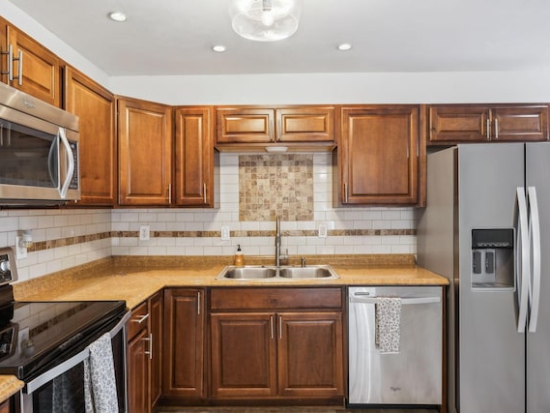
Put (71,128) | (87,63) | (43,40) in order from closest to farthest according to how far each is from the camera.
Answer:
(71,128)
(43,40)
(87,63)

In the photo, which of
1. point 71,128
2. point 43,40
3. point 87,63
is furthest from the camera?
point 87,63

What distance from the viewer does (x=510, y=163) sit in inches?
87.8

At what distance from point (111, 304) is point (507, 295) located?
225 cm

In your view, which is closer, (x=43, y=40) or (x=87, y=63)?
(x=43, y=40)

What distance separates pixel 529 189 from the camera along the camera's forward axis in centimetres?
220

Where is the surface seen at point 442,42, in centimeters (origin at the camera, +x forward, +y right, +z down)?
(240, 108, -106)

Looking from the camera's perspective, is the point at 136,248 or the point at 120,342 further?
the point at 136,248

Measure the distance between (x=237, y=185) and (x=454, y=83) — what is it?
6.28 ft

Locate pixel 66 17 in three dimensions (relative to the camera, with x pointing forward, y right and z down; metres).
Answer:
(2.07, -1.16, -1.05)

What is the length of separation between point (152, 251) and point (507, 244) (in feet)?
8.42

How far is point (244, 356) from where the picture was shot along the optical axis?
2.49m

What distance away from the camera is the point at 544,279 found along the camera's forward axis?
220 centimetres

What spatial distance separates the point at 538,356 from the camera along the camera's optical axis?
2228mm

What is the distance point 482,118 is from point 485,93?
347 mm

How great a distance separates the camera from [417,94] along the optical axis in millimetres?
2960

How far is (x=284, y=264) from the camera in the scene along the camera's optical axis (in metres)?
3.03

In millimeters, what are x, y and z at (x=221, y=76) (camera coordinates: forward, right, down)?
(2973, -425, -1035)

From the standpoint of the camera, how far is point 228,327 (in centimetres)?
249

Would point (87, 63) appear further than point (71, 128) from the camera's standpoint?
Yes

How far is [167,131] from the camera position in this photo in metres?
2.74

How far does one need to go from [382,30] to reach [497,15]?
62 centimetres

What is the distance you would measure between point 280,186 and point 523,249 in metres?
1.73
